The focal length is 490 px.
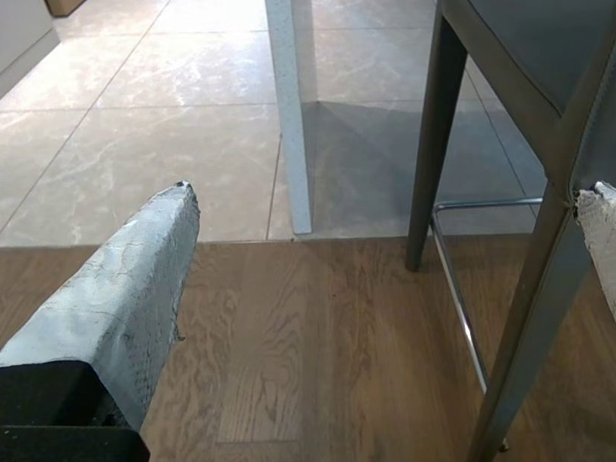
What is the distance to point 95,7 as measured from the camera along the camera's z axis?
2159mm

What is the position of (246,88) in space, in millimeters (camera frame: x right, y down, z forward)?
(-193, -454, 1578)

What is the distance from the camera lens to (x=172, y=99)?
1.542 m

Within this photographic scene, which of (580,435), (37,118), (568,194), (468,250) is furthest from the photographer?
(37,118)

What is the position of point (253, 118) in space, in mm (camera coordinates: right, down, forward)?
(-157, -327, 1441)

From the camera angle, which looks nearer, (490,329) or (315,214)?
(490,329)

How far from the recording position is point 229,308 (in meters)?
0.948

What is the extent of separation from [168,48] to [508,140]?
49.12 inches

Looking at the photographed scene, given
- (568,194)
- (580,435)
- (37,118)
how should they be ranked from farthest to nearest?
(37,118) → (580,435) → (568,194)

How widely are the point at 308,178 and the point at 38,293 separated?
0.577 metres

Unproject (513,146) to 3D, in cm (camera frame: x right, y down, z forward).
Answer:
(55.2, -22.7, 127.4)

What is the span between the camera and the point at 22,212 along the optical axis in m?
1.174

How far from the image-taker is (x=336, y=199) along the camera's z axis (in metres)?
1.158

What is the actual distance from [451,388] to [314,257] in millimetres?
382

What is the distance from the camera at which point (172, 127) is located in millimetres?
1424

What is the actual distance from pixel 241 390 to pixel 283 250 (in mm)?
321

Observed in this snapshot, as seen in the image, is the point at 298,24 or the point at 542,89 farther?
the point at 298,24

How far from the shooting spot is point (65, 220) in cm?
114.5

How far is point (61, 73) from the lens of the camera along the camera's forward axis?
1.701 metres

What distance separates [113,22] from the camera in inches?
80.18

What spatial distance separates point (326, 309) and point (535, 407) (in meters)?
0.394

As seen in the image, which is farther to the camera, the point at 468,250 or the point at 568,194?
the point at 468,250

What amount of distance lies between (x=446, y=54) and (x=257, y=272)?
22.07 inches
